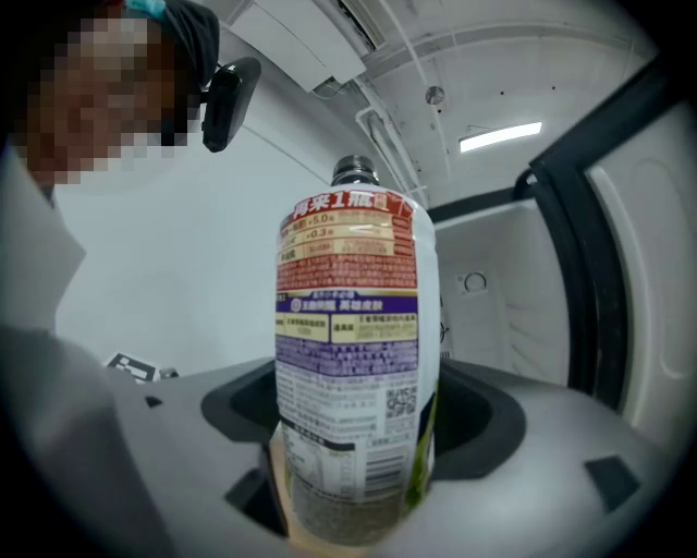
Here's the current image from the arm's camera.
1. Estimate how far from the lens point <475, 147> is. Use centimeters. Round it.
253 centimeters
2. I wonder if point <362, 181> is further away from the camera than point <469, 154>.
no
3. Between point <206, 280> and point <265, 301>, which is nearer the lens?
point <206, 280>
